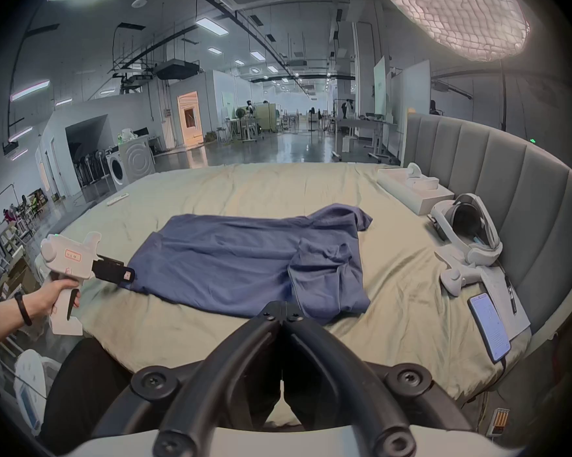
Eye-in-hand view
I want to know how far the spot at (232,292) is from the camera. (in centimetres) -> 31.9 centimetres
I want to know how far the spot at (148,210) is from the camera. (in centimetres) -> 63.5 centimetres
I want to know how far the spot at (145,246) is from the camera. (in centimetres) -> 43.1 centimetres
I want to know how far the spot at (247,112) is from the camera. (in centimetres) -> 582.7 centimetres
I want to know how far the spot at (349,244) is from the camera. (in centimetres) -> 40.4 centimetres
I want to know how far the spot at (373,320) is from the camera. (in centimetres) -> 26.0 centimetres
